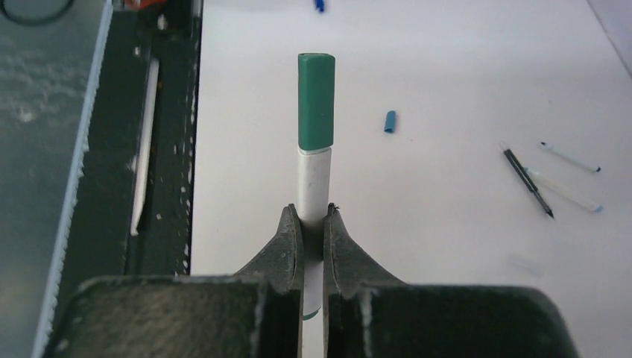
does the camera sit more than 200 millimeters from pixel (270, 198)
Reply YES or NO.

YES

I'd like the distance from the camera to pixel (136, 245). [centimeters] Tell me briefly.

The z-distance from the camera to pixel (136, 245) is 33.3 centimeters.

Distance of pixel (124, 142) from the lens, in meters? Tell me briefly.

Relative to the camera, pixel (124, 142) sits at a depth of 0.372 meters.

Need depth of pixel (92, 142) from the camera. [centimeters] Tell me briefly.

From the viewpoint of this photo, pixel (92, 142) is 36.7 centimeters away.

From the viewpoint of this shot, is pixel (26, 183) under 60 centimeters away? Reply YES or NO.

YES

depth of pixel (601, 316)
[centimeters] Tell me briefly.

Along the camera's viewing axis, pixel (601, 316) is 37.1 centimeters out.

